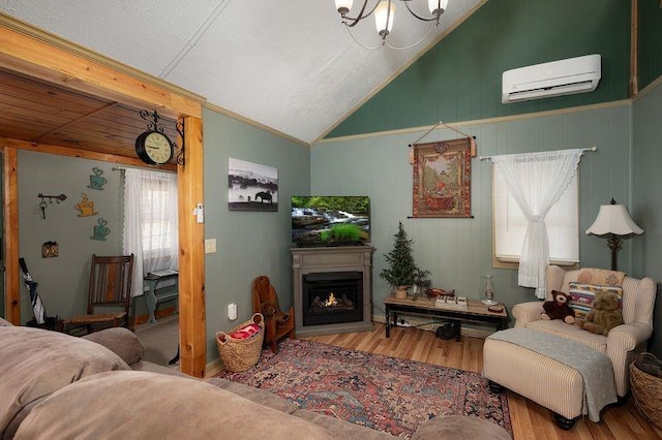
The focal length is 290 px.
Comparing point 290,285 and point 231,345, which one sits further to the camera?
point 290,285

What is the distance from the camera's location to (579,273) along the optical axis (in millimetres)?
2781

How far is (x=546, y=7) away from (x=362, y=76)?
6.63ft

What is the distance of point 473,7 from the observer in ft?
11.1

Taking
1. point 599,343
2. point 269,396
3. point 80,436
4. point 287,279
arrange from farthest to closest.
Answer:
point 287,279, point 599,343, point 269,396, point 80,436

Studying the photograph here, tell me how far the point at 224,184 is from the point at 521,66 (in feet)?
11.2

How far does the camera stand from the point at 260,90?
2.90 metres

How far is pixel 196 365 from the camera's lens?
2.54 m

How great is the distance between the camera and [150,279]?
13.2ft

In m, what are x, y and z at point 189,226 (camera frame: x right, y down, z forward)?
(-1.20, 0.06, 2.50)

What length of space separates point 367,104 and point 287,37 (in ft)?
5.59

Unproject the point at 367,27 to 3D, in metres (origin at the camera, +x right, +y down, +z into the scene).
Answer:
(0.36, -1.91, 2.92)

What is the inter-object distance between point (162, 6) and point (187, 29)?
0.21 meters

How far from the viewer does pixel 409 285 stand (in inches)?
143

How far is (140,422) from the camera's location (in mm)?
562

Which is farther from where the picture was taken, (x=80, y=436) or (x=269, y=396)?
(x=269, y=396)

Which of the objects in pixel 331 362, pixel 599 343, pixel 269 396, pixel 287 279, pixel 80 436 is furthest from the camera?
pixel 287 279

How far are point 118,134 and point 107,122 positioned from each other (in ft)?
1.29

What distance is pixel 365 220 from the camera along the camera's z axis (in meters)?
3.76

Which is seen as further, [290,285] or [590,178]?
[290,285]

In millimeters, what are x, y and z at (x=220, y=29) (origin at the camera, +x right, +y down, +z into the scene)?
(-811, -1404, 2166)

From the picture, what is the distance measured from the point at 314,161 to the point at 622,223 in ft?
11.2

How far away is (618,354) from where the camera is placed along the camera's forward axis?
2082 mm
